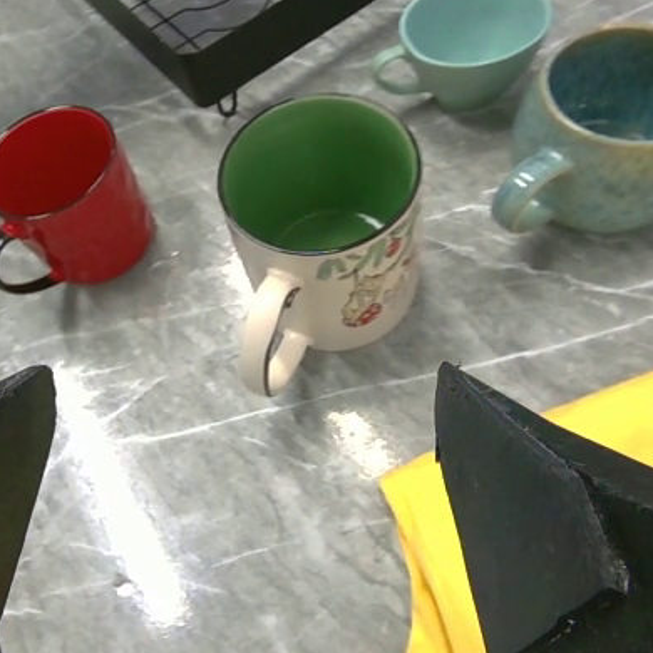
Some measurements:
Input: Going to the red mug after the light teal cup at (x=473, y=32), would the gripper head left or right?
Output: left
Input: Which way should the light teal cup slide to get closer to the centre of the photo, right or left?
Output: left
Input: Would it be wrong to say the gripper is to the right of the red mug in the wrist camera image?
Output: no
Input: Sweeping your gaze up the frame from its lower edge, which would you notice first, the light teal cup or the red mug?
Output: the red mug
